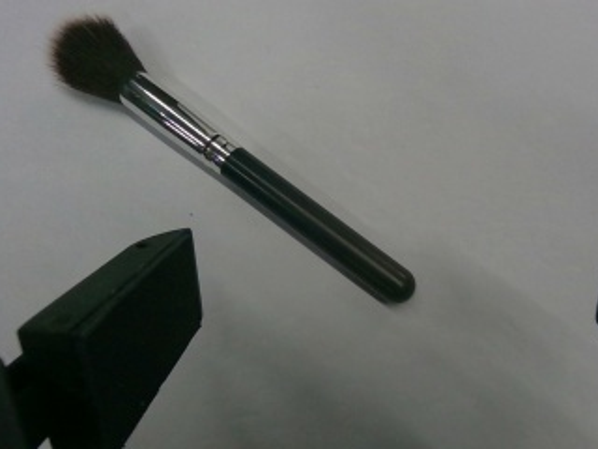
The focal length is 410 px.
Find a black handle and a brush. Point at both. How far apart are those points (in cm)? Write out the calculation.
Black handle: at (354, 257), depth ≈ 13.0 cm
Brush: at (96, 62), depth ≈ 14.0 cm
Gap in the image plane ≈ 11.2 cm
Depth gap = 14.0 - 13.0 = 1.0 cm
Straight-line distance = √(gap in the image plane² + depth gap²) = √(11.2² + 1.0²) = 11.2 cm
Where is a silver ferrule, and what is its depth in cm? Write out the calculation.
Location: (148, 100)
Edges: (165, 135), (186, 108)
Size in pixels = √((186 - 165)² + (135 - 108)²) = 34 px
Actual size ≈ 1.2 cm
Distance = focal length × actual size / size in pixels = 410 × 1.2 / 34 = 14.5 cm
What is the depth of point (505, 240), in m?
0.138
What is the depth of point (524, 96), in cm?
14.7
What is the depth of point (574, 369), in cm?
13.0
